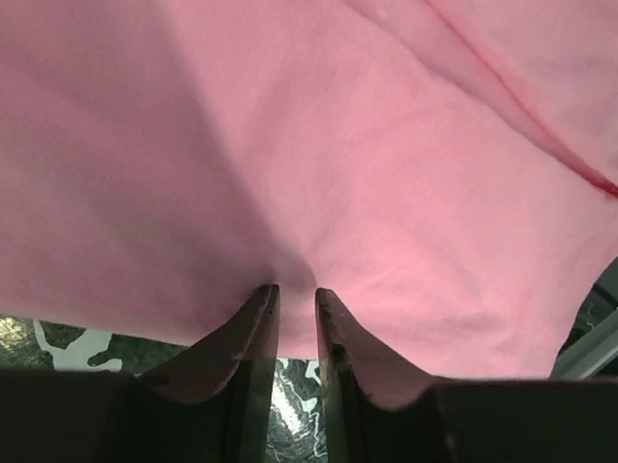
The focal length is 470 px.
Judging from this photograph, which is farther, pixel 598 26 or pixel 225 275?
pixel 598 26

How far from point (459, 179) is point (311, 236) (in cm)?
6.1

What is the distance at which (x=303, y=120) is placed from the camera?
13.1 centimetres

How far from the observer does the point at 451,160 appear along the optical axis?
16.3cm

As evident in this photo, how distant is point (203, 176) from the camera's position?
12.3 cm

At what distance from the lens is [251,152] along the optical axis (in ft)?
0.42

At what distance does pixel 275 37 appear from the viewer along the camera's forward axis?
0.12 m

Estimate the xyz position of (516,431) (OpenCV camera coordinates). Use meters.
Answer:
(0.014, 0.014, 0.031)

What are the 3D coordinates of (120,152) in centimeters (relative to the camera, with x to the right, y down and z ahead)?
(-4.5, -1.9, 11.1)

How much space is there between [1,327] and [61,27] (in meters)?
0.07

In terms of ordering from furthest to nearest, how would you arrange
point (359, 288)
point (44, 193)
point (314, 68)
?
point (359, 288) > point (314, 68) > point (44, 193)

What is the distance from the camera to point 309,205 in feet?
0.47

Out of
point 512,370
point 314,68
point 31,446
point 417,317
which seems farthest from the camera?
point 512,370

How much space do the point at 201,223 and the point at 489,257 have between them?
125mm

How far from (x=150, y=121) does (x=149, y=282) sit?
0.142 feet

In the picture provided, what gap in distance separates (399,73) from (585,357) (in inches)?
10.07

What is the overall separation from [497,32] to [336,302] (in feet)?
0.33

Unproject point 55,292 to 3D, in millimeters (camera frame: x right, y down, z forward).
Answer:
(-64, 15, 114)

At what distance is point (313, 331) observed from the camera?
16.3cm

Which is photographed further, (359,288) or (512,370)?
(512,370)

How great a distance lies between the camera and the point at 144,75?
10.7 centimetres

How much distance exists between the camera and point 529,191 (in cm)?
18.7

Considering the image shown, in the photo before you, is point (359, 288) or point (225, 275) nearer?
point (225, 275)
